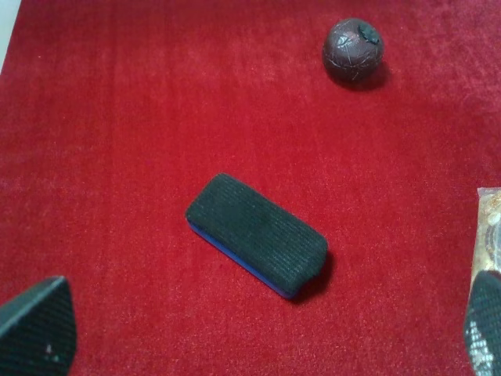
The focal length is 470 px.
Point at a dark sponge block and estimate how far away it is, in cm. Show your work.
Location: (257, 233)
Edges: (201, 191), (316, 276)
Size in pixels = √((316 − 201)² + (276 − 191)²) = 143 px
Real size ≈ 11.6 cm
Distance from the camera = focal length × real size / size in pixels = 470 × 11.6 / 143 = 38.1 cm
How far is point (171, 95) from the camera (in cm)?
49.2
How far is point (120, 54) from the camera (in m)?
0.527
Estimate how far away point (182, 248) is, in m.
0.397
